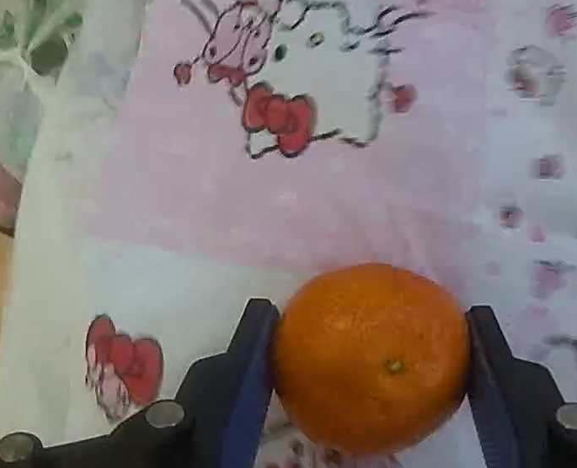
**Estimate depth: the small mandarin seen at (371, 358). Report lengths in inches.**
4.0 in

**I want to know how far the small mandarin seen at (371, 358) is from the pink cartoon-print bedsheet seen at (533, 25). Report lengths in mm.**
119 mm

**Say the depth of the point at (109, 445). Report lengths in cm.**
7.9 cm

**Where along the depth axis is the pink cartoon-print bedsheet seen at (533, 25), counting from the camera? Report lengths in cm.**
14.4 cm

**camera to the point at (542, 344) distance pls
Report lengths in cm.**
13.5 cm

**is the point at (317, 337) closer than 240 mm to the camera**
Yes

